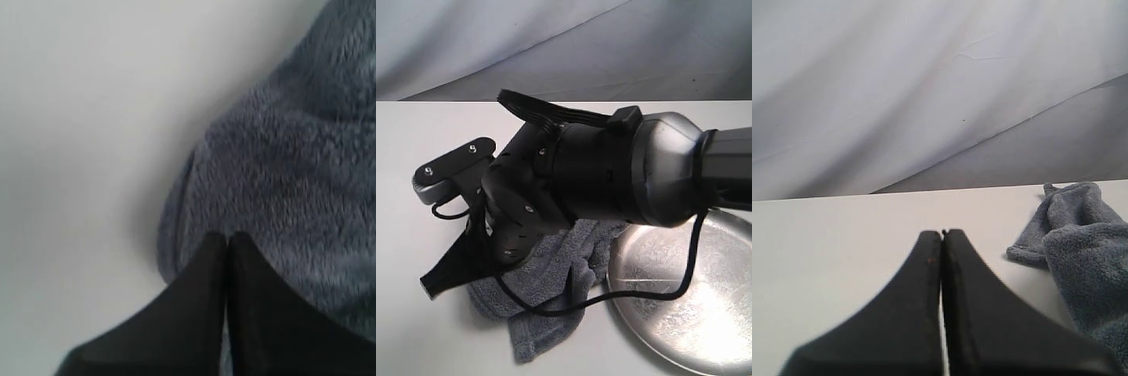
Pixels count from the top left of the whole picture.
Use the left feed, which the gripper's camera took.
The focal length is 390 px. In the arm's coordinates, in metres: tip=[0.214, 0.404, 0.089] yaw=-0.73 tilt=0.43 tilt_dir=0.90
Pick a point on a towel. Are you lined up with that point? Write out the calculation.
Towel: at (339, 156)
Spot straight below the gripper: (225, 245)
Error right in the image: about 0.041 m
Error up in the image: about 0.042 m
Image right, in the arm's axes = (cos(yaw), sin(yaw)) = (cos(-0.73), sin(-0.73)) = (0.745, -0.667)
Image up, in the arm's axes = (-sin(yaw), cos(yaw)) = (0.667, 0.745)
Move = error right * image right + error up * image up = 0.041 * (0.745, -0.667) + 0.042 * (0.667, 0.745) = (0.059, 0.004) m
New position = tip + move = (0.214, 0.404) + (0.059, 0.004) = (0.273, 0.408) m
Length of the move = sqrt(0.059^2 + 0.004^2) = 0.059 m
Lined up (within 0.02 m)? 0.059 >= 0.02, so no
